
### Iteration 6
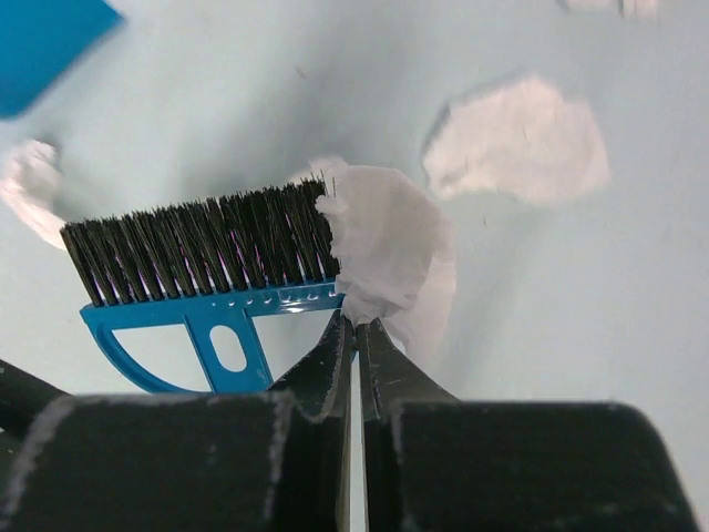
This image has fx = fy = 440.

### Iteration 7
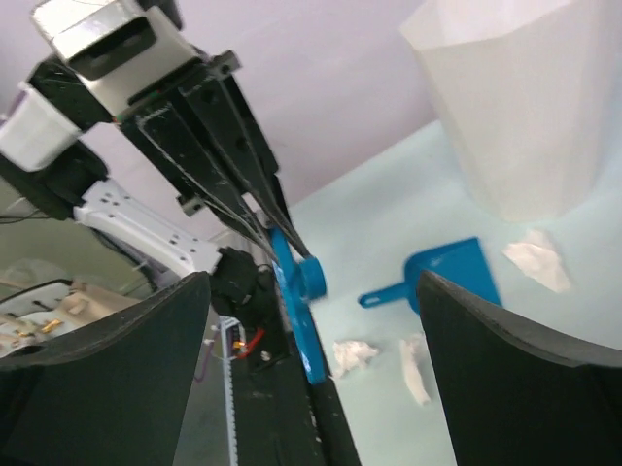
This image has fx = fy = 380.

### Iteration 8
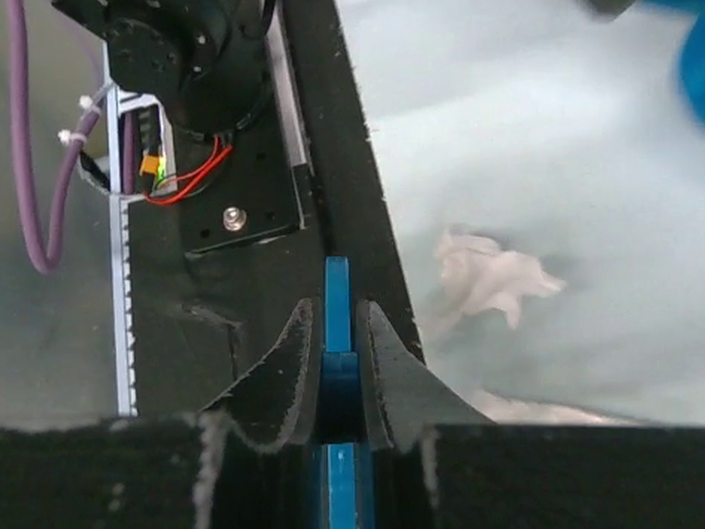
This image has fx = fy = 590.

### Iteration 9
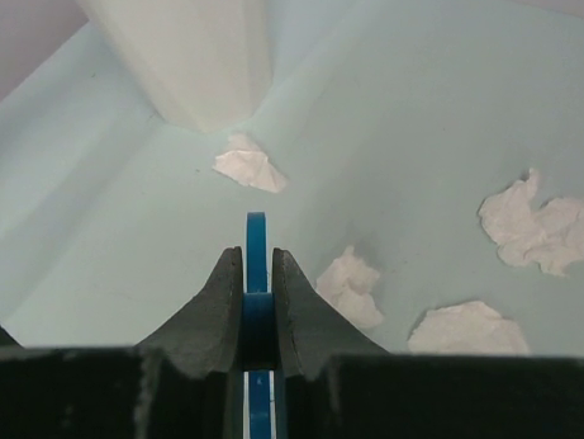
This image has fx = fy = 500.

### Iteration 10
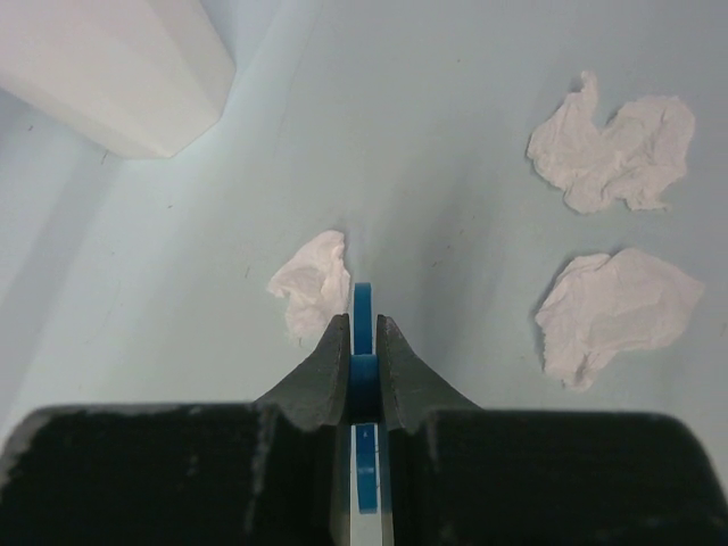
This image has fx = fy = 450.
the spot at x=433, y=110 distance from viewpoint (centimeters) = 36.7
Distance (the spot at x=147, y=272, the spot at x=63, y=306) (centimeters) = 9.7
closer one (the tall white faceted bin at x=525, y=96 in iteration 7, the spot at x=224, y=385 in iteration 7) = tall white faceted bin at x=525, y=96 in iteration 7
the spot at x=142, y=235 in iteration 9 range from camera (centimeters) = 56.6
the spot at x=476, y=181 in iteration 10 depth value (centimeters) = 33.6
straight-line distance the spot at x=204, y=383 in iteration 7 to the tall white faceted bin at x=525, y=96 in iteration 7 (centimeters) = 60.0
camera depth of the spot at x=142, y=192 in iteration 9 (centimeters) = 59.6
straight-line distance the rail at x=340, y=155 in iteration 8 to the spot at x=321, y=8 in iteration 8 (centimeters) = 11.9
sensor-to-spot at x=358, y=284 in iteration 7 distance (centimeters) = 60.9
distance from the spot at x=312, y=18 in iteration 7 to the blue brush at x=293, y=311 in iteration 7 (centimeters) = 62.6
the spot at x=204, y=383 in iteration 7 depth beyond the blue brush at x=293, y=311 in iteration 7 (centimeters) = 36.9
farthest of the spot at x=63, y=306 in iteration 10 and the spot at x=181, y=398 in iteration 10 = spot at x=63, y=306 in iteration 10
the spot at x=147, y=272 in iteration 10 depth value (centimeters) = 40.0
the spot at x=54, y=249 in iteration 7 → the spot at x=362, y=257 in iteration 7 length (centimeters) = 63.9
